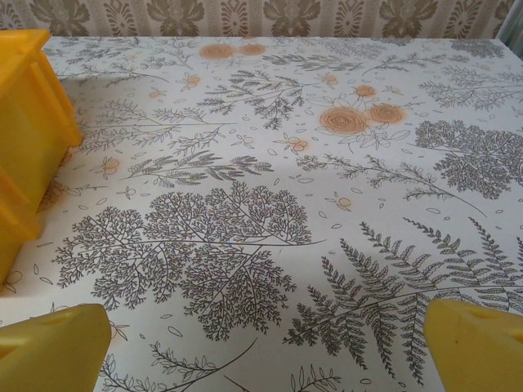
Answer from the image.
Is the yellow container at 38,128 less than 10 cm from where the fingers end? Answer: No.
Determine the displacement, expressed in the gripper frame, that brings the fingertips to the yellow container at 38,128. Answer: Left 15.0 cm, then up 2.3 cm, then forward 14.2 cm.
